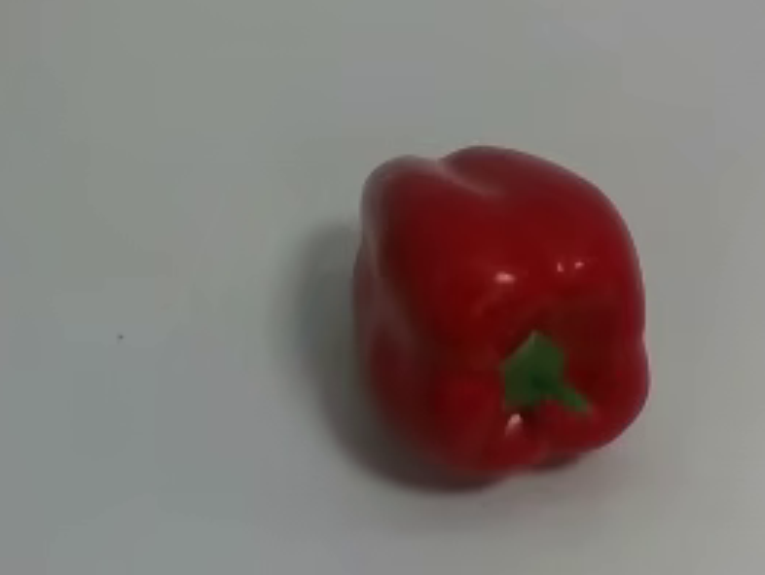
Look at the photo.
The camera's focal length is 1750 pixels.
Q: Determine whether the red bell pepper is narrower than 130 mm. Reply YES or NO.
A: YES
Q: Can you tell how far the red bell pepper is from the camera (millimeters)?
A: 420
